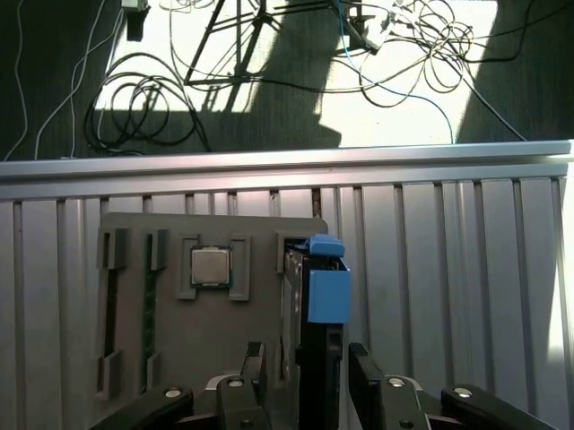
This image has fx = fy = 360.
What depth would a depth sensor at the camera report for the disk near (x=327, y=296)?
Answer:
Roughly 17.6 cm
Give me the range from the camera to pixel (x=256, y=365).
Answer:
Roughly 12.2 cm
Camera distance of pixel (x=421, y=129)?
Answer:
Roughly 120.8 cm
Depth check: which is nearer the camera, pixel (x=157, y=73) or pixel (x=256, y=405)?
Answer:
Pixel (x=256, y=405)
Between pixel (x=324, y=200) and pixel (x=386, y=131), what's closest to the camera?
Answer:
Pixel (x=324, y=200)
